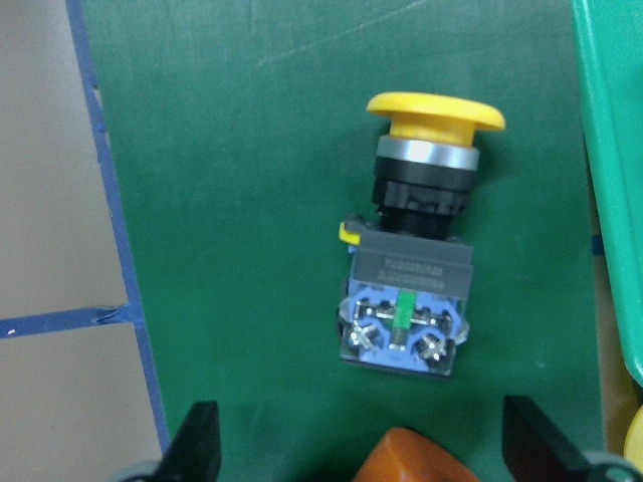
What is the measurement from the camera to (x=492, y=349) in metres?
0.153

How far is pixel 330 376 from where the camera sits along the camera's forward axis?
0.156m

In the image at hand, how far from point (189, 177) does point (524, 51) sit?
0.363 feet

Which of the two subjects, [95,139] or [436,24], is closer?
[436,24]

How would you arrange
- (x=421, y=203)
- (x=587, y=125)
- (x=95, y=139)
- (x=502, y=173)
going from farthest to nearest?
(x=95, y=139) > (x=587, y=125) > (x=502, y=173) > (x=421, y=203)

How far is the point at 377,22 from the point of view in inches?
5.61

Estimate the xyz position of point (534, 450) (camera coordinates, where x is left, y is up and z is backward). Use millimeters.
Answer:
(-56, -55, -123)

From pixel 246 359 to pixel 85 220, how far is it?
0.121 m

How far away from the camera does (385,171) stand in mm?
128

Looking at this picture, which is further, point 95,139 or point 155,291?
point 95,139

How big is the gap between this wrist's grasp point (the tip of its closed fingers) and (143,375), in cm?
12.4

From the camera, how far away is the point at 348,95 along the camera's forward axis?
0.145 metres

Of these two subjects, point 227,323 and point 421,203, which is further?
point 227,323

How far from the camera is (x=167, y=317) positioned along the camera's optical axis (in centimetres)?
15.5

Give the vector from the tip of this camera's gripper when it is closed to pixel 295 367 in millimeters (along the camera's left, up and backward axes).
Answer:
(21, 16, 4)

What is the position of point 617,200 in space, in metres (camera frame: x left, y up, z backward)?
(-0.118, 0.016, -0.187)

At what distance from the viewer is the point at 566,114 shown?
0.470 feet

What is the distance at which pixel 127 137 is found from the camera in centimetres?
14.9

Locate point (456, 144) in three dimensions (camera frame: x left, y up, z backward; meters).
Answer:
(-0.035, 0.026, -0.123)

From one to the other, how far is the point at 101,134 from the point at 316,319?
142 mm

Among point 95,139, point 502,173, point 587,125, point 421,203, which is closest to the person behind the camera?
point 421,203

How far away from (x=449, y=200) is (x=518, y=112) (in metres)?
0.043

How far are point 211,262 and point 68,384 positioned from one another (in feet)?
0.452

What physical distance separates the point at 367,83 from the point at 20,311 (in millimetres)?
202

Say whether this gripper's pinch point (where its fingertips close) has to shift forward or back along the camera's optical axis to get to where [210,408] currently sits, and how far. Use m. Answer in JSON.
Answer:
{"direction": "back", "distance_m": 0.021}

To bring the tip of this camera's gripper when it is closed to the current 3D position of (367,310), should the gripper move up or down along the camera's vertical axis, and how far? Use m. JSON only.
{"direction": "up", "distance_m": 0.038}

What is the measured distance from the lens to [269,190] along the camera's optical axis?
0.150m
